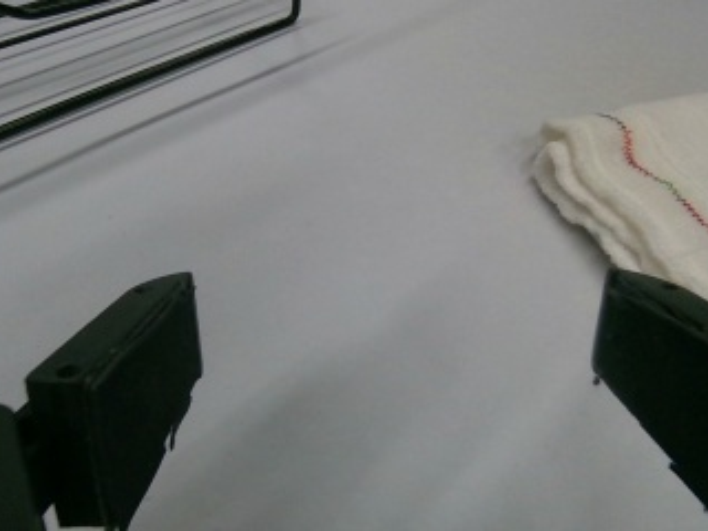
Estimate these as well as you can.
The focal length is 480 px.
farther from camera (the point at column 647, row 193 vs the point at column 698, row 109) ... The point at column 698, row 109.
farther from camera (the point at column 102, row 414 vs the point at column 392, row 102) ... The point at column 392, row 102.
farther from camera (the point at column 43, row 122 vs the point at column 472, row 377) ... The point at column 43, row 122.
the point at column 472, row 377 ↔ the point at column 43, row 122 distance ... 18.9 cm.
3D dist the point at column 656, row 403 to the point at column 102, row 414 ... 8.5 cm.
distance from camera to the point at column 656, row 403 ... 8.1 cm.
